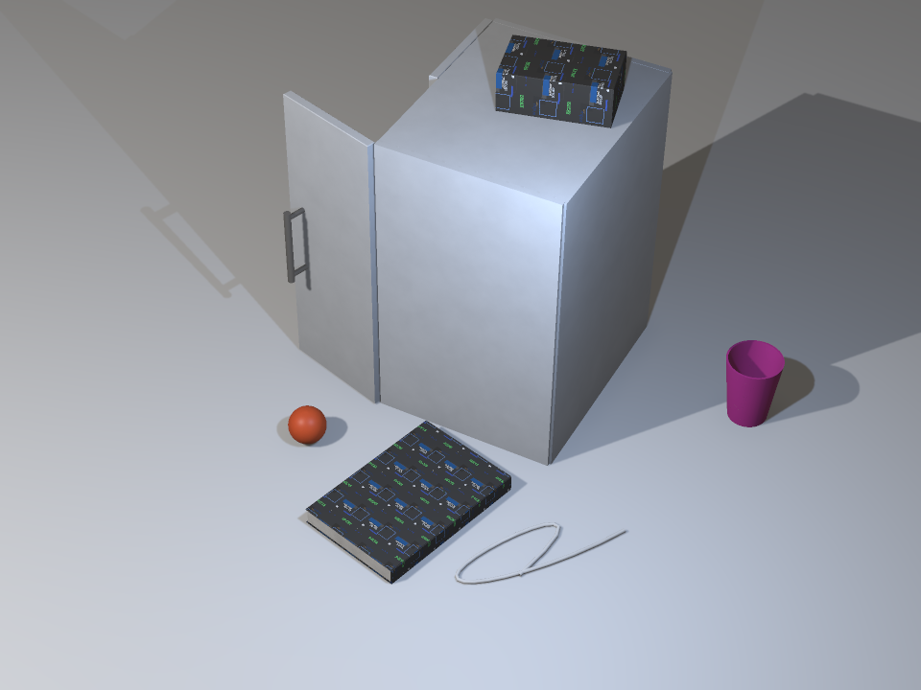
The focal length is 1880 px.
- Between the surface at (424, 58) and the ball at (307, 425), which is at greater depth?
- the surface at (424, 58)
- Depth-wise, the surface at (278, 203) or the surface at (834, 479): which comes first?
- the surface at (834, 479)
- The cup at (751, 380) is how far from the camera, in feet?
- 8.9 feet
